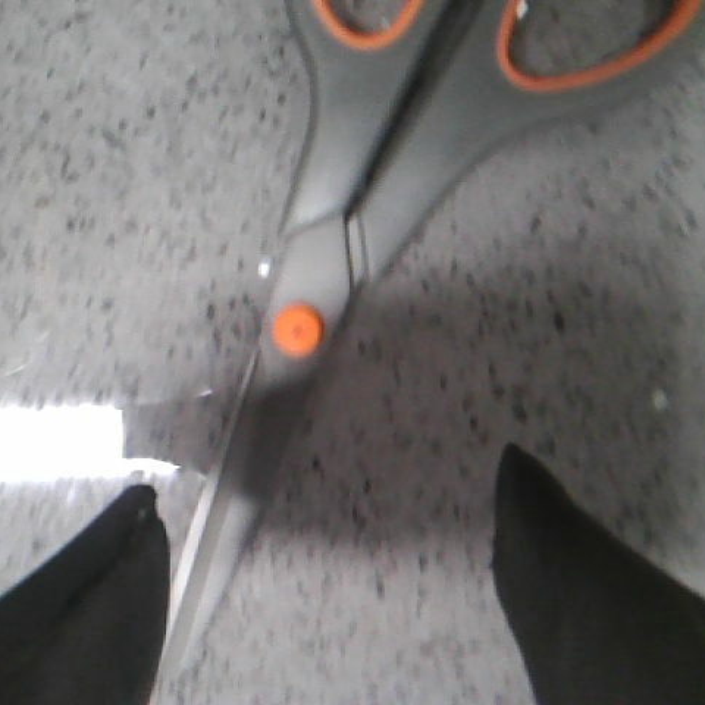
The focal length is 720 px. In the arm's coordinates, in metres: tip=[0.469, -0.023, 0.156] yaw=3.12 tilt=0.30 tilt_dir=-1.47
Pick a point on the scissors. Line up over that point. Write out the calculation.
Scissors: pixel (419, 96)
Spot straight below the gripper: (345, 470)
Offset right in the picture ≈ 0.016 m
Offset up in the picture ≈ 0.078 m
Picture right, in the arm's axes = (cos(yaw), sin(yaw)) = (cos(3.12), sin(3.12)) = (-1.000, 0.022)
Picture up, in the arm's axes = (-sin(yaw), cos(yaw)) = (-0.022, -1.000)
Move = offset right * picture right + offset up * picture up = 0.016 * (-1.000, 0.022) + 0.078 * (-0.022, -1.000) = (-0.018, -0.078) m
Goal = tip + move = (0.469, -0.023) + (-0.018, -0.078) = (0.451, -0.101) m
Distance to move = sqrt((-0.018)^2 + (-0.078)^2) = 0.080 m
Lined up to begin with (within 0.02 m)? 0.080 >= 0.02, so no
